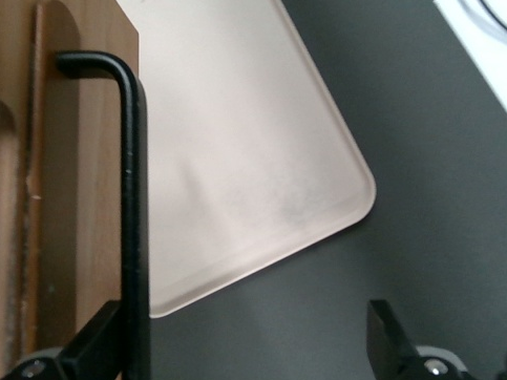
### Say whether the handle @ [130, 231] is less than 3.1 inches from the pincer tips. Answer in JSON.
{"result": true}

